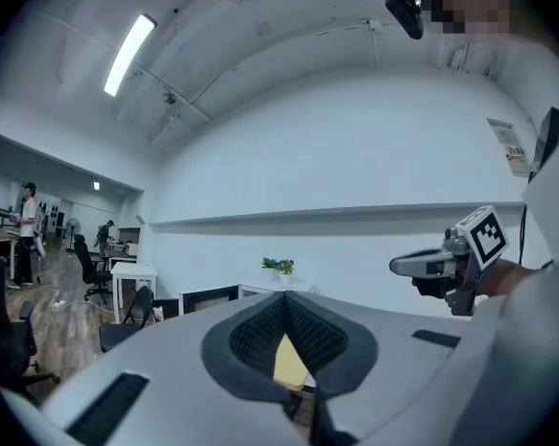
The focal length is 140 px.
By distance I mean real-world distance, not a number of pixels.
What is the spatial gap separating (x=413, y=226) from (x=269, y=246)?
1.089 metres

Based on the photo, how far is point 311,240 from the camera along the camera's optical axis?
3.461ft

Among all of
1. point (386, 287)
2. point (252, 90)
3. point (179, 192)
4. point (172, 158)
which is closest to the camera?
point (386, 287)

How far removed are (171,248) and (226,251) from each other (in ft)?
3.921

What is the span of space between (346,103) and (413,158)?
2.402 feet

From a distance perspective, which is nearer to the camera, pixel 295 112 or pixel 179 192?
pixel 295 112

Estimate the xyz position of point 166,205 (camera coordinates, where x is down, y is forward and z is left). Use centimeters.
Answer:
(-25.9, 188.4, 170.9)

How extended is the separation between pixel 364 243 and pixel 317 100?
132.1cm

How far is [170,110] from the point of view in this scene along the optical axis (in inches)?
64.54

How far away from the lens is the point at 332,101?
1013 mm

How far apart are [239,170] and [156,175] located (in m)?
2.425

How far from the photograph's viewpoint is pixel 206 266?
58.24 inches

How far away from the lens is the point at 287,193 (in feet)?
3.371

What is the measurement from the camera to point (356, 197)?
81.7 cm

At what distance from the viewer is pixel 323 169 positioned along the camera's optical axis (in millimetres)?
945

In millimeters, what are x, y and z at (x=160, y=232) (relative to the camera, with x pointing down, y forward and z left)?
(168, 2130, 2061)

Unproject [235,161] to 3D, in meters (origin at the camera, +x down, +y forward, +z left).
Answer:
(-0.611, 1.349, 0.436)

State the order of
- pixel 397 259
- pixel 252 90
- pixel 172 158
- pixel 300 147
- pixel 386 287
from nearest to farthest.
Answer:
pixel 397 259, pixel 386 287, pixel 300 147, pixel 252 90, pixel 172 158

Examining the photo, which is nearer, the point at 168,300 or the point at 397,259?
the point at 397,259

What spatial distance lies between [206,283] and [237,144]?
5.042 feet

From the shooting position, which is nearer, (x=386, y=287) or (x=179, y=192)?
(x=386, y=287)

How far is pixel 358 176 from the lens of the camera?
83.0cm

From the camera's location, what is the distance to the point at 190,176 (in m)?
1.699
